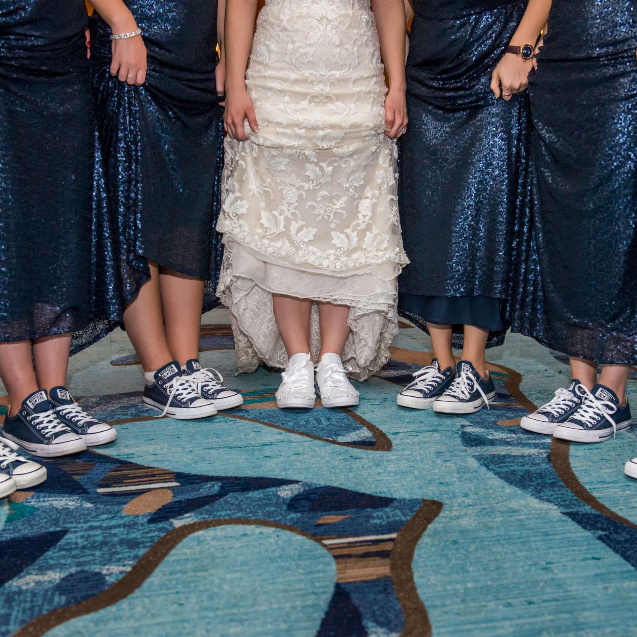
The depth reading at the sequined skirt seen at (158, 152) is 2.8 m.
